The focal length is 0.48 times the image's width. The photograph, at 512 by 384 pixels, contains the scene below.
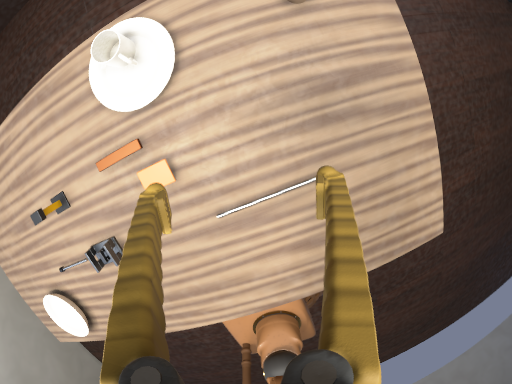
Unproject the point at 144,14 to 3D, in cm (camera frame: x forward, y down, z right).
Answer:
(48.2, -47.1, -29.6)

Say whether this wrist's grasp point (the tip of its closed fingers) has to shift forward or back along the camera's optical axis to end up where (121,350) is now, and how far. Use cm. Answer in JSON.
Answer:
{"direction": "back", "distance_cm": 17.4}

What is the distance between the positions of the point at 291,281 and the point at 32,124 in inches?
40.28

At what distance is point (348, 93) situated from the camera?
0.574 m

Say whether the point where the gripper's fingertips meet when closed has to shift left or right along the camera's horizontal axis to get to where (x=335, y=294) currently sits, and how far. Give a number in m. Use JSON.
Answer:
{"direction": "right", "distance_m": 0.043}

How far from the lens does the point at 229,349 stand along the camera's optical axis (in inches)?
78.75

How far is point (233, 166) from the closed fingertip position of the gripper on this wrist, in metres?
0.403

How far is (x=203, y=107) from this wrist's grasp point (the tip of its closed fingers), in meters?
0.420

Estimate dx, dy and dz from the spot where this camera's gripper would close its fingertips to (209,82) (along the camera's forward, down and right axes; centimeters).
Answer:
(32.3, -27.2, -10.1)

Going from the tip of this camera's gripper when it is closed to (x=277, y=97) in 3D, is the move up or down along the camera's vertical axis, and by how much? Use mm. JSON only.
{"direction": "up", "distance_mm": 236}

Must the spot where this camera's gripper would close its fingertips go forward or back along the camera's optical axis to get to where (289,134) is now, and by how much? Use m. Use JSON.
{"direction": "forward", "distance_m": 0.373}

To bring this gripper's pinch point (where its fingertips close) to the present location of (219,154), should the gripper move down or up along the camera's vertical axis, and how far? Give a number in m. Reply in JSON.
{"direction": "up", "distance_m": 0.097}

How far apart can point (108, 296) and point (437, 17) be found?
8.415 feet

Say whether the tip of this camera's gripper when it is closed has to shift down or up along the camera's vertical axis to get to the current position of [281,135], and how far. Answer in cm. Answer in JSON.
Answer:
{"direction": "up", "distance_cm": 14.4}

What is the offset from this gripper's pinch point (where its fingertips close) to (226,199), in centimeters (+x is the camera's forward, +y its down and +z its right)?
(42.3, 1.9, -6.6)

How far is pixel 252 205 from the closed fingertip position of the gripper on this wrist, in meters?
0.420

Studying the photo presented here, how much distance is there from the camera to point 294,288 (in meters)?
0.766

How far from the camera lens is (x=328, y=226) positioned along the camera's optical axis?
0.432 feet

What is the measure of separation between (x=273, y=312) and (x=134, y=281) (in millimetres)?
940

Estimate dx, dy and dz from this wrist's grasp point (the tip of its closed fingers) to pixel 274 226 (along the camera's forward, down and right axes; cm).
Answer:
(45.4, 9.6, 6.6)
